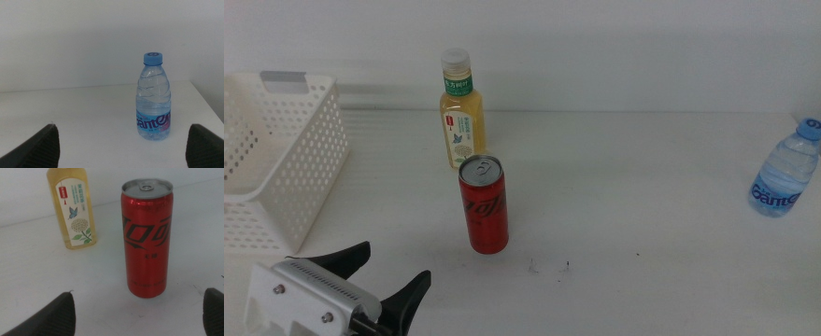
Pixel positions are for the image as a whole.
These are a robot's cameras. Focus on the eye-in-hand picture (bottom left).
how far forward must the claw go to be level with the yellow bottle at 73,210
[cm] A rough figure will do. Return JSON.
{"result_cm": 25}
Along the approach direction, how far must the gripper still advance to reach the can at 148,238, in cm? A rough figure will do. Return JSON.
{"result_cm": 12}
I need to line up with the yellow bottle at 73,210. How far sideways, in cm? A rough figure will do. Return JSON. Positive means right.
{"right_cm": -10}
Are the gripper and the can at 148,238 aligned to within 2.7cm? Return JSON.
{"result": true}
